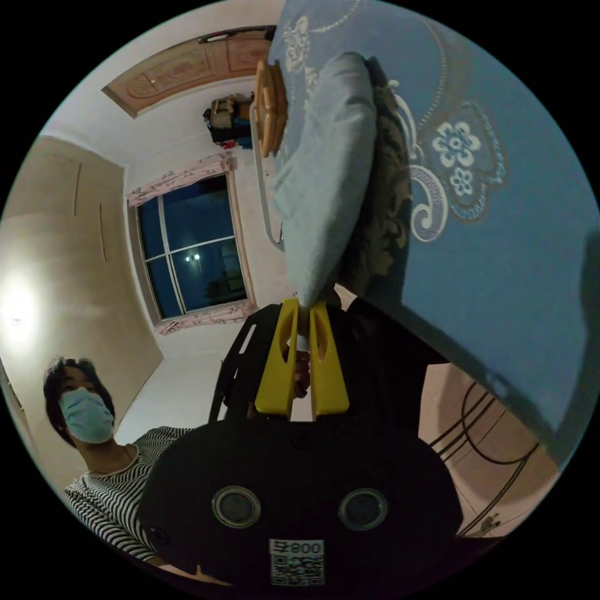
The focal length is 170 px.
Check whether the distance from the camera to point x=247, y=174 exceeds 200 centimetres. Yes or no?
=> Yes
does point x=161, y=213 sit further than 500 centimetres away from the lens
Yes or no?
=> No
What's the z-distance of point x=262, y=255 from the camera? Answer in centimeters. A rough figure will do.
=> About 325 centimetres
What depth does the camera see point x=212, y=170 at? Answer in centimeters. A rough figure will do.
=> About 239 centimetres
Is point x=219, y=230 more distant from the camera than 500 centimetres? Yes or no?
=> No
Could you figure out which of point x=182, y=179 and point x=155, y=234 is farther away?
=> Point x=155, y=234
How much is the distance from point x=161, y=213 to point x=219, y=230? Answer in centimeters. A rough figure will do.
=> About 140 centimetres
